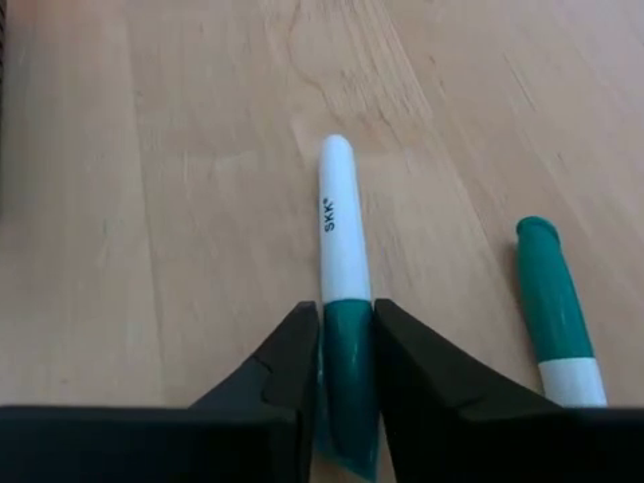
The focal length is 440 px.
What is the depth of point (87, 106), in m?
0.129
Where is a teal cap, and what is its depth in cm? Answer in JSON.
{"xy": [550, 301], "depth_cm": 10.6}
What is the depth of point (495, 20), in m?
0.155
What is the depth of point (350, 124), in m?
0.134
